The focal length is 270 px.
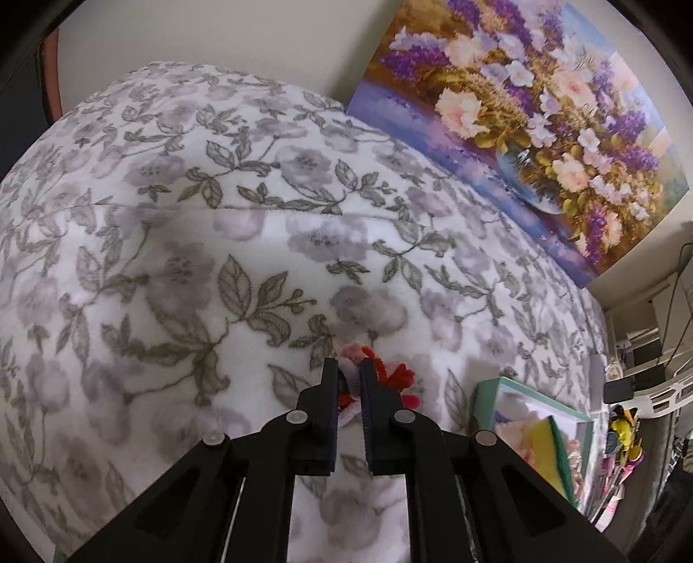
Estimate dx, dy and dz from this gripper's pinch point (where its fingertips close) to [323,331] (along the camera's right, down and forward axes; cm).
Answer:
(-1.6, -0.8, 7.4)

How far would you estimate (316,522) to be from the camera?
0.143 m

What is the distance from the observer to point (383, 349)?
0.214m

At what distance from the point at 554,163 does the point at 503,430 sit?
0.387 m

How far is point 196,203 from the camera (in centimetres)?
20.7

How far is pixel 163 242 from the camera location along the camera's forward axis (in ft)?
0.597

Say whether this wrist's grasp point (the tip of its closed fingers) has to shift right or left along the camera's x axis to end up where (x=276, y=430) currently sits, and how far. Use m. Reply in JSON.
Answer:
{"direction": "left", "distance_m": 0.020}

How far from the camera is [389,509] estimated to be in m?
0.162

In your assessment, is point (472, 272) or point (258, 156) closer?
point (258, 156)

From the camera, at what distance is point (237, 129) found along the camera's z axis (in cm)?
25.9

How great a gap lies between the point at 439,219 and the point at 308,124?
0.215 m

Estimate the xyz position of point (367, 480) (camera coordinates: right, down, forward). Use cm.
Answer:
(1.7, 14.0, 16.8)

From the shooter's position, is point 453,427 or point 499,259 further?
point 499,259

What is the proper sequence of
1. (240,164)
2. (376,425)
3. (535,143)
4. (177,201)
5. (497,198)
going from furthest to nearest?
(497,198)
(535,143)
(240,164)
(177,201)
(376,425)

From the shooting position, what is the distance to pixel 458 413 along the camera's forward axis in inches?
8.43

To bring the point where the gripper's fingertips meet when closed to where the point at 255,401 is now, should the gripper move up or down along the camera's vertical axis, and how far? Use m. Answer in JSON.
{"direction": "down", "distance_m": 0.038}

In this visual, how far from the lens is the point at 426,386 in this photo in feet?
0.702

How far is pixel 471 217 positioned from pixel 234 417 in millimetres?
365

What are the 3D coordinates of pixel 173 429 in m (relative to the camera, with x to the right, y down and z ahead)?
(-0.118, 0.091, 0.138)

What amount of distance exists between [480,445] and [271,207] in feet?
0.780

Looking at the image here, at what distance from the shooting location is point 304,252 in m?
0.225

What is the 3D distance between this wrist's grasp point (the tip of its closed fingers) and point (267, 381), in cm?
7.5

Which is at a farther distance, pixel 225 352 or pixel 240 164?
pixel 240 164

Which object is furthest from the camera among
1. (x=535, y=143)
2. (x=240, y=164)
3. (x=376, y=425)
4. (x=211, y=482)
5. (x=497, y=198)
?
(x=497, y=198)

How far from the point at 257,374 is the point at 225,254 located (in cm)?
9.9

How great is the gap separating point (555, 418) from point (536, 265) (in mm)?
249

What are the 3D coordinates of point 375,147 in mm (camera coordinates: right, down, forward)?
(42, -207, 323)
